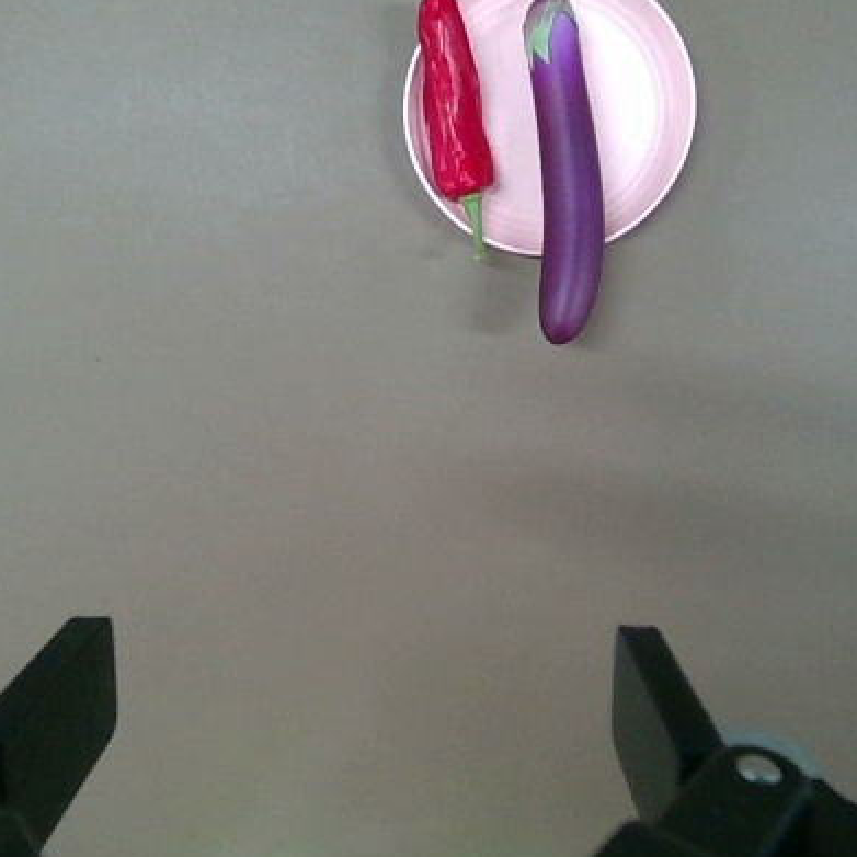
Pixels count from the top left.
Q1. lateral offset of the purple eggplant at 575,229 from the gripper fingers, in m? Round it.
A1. 0.11 m right.

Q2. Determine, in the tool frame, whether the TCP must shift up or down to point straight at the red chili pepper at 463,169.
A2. Up.

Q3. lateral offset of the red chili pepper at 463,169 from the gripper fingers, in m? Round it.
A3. 0.04 m right.

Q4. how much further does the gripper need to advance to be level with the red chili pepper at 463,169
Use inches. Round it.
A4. 16 in.

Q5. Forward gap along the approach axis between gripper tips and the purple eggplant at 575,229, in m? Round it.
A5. 0.40 m.

